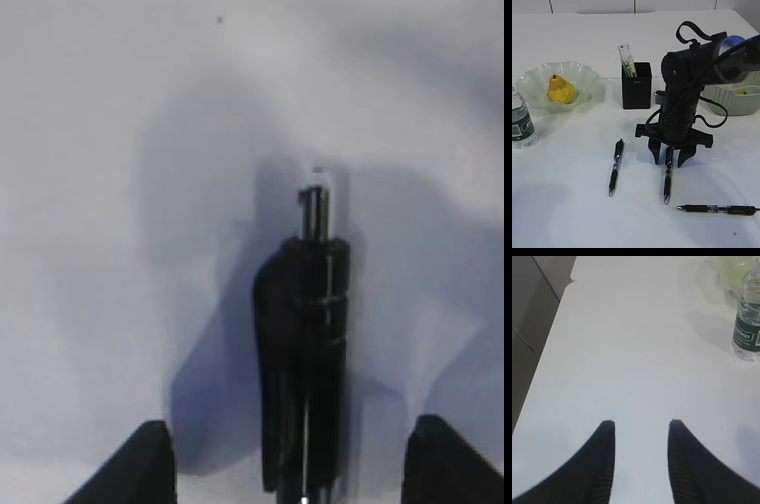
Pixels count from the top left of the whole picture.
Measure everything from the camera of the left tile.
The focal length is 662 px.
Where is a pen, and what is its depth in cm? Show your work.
Location: (307, 407)
Opposite edges: (261, 414), (346, 416)
Size in pixels = sqrt((346 - 261)^2 + (416 - 414)^2) = 85 px
Real size: about 1.5 cm
Distance = focal length * real size / size in pixels = 662 * 1.5 / 85 = 11.7 cm
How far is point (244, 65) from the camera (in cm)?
10.1
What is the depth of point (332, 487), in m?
0.118
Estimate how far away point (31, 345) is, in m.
0.120
